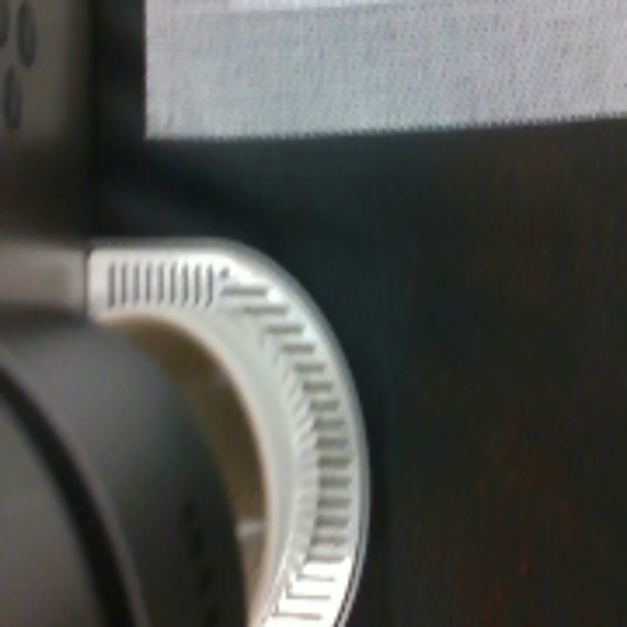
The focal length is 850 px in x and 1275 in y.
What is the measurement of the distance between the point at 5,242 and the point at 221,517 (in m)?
0.163

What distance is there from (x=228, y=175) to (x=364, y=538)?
130 millimetres

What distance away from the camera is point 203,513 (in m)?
0.185

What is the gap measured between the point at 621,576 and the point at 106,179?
268 mm

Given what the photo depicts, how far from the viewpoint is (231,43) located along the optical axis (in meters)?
0.410

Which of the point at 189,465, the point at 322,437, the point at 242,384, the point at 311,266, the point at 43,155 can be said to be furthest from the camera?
the point at 311,266

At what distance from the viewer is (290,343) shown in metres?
0.379

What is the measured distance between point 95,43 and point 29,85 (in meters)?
0.078

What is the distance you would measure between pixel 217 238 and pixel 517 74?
5.85 inches

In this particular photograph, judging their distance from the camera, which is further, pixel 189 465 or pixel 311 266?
pixel 311 266

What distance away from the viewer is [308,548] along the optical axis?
373mm

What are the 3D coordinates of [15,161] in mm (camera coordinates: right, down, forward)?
(-112, -38, 330)

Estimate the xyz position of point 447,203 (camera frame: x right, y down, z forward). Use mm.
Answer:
(62, -34, 395)

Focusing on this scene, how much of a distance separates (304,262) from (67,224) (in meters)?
0.106

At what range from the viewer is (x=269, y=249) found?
0.404m

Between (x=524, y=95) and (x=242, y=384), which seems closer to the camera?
(x=242, y=384)

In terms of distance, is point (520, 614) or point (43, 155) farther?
point (520, 614)

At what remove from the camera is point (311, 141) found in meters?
0.404

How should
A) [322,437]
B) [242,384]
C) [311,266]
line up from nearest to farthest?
[242,384], [322,437], [311,266]

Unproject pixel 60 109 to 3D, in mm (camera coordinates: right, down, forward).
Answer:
(-107, -58, 371)

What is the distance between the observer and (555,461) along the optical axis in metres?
0.387

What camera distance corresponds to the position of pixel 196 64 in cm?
41.1

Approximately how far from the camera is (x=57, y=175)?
36.8 centimetres
